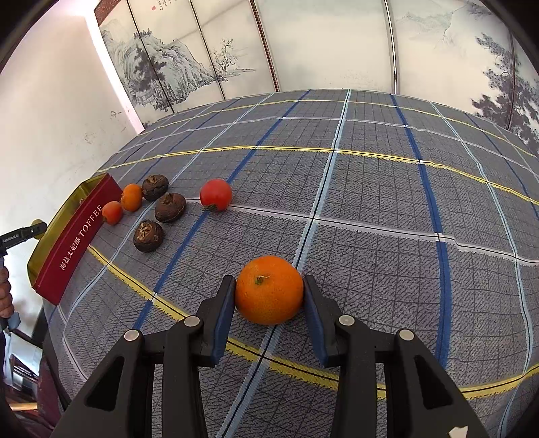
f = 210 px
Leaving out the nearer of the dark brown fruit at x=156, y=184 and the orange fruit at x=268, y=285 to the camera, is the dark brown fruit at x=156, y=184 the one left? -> Yes.
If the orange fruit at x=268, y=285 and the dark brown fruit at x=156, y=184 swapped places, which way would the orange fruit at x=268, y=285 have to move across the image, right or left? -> Left.
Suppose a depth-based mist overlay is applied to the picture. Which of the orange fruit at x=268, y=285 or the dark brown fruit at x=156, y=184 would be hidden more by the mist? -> The dark brown fruit.
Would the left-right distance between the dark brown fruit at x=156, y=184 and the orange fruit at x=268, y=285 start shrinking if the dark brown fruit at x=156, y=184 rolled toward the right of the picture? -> Yes.
